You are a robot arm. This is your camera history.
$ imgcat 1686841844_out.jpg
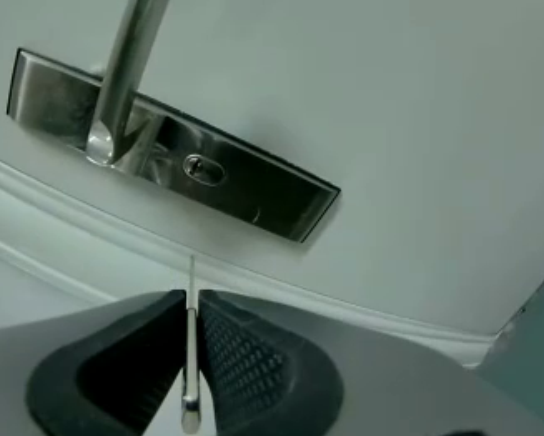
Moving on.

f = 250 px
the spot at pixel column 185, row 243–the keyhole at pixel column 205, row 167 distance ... 3.8 inches
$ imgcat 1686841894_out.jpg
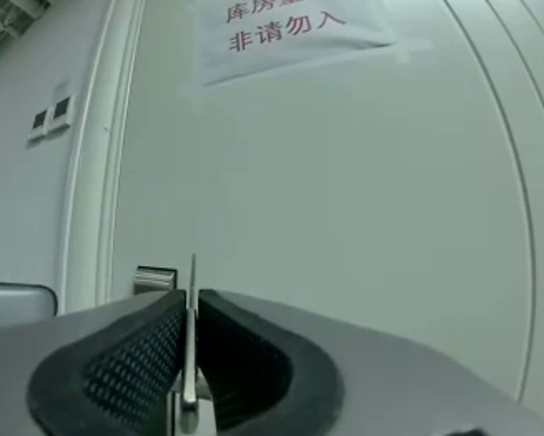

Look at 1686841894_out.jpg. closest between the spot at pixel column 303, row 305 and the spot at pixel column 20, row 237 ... the spot at pixel column 303, row 305
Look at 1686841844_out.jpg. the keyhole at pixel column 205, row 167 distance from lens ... 8.1 inches
